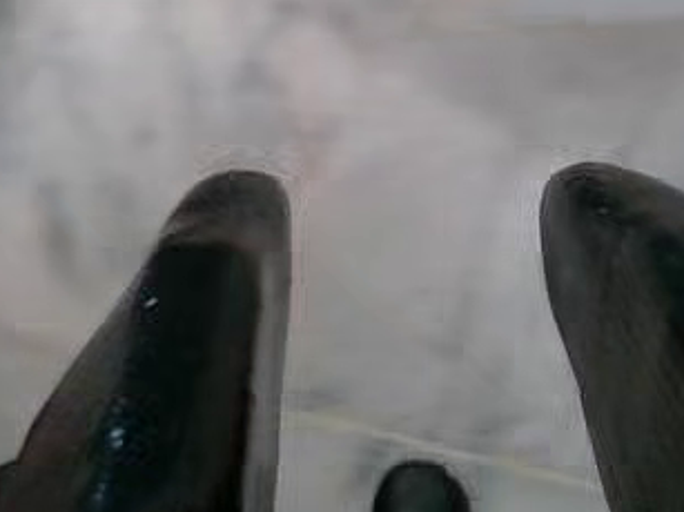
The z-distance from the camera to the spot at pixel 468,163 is 0.70 m.
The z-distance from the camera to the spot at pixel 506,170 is 0.70 m.
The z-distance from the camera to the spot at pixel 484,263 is 0.69 m.
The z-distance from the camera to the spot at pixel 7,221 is 0.77 m.
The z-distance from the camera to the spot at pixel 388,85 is 0.72 m.
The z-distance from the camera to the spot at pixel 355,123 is 0.72 m.
